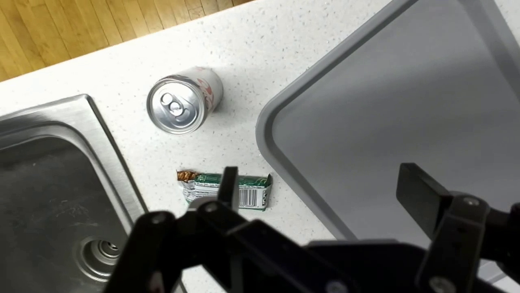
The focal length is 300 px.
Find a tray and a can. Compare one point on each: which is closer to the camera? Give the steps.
Tray: pixel (405, 98), depth: about 36.6 cm
Can: pixel (187, 92), depth: about 27.1 cm
Depths: 27.1 < 36.6
Closer: can
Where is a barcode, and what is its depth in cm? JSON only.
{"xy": [248, 193], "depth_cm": 39.4}
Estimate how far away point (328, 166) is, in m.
0.398
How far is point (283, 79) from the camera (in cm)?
36.7
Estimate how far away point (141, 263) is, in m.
0.084
